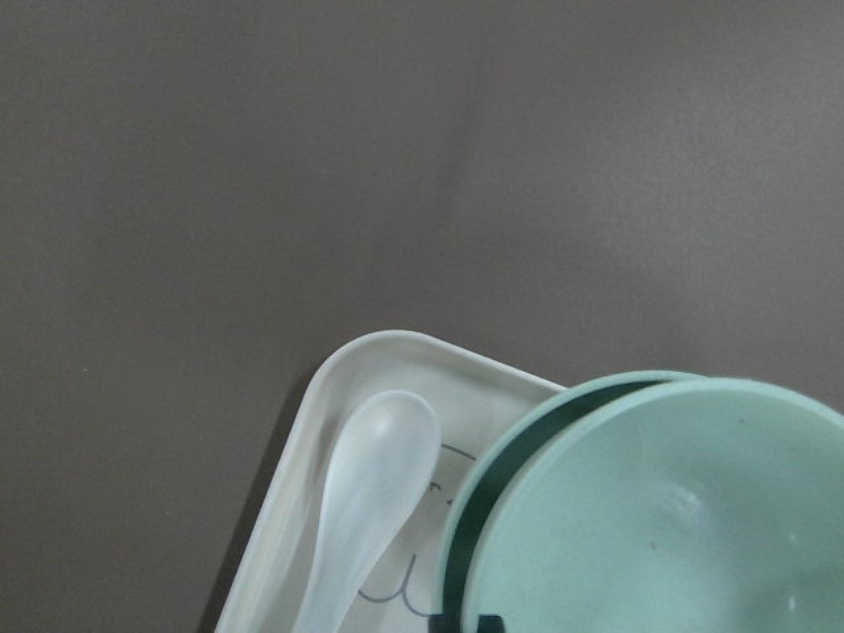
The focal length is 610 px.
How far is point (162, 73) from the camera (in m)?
0.233
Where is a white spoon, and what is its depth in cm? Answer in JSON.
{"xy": [385, 454], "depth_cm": 21.8}
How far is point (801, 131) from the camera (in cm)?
26.2
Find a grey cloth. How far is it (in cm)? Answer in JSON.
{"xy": [578, 190], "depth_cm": 24.9}
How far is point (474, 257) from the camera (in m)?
0.242
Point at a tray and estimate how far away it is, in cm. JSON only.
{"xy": [479, 396], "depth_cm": 23.5}
